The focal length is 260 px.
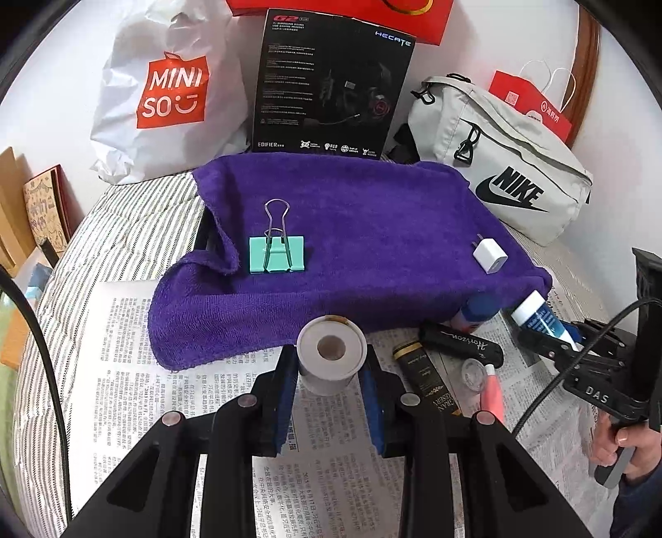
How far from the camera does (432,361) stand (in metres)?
0.168

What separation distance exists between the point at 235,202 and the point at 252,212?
0.021 m

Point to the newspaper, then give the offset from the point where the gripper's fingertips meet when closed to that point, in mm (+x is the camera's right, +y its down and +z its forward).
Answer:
(132, 372), offset (-125, 20, -9)

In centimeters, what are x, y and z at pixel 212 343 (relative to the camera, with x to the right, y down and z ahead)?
(-6.6, 3.2, 13.3)

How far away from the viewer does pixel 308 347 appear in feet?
0.328

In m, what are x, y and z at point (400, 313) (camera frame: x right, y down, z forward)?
(0.049, 0.017, 0.164)

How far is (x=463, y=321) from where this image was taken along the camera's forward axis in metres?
0.173

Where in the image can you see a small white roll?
(331, 355)

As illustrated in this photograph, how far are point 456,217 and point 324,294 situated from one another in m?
0.256

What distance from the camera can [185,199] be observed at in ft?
0.805

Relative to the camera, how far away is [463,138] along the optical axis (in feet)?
0.943

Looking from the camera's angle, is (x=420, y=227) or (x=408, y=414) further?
(x=420, y=227)

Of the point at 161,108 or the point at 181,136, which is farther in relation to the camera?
the point at 181,136

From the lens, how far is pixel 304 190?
27.1 cm

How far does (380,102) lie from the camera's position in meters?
0.297

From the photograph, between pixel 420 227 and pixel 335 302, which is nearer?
pixel 335 302

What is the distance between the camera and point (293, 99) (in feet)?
0.922

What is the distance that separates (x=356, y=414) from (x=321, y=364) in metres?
0.065

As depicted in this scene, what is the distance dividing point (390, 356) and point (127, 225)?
0.942ft
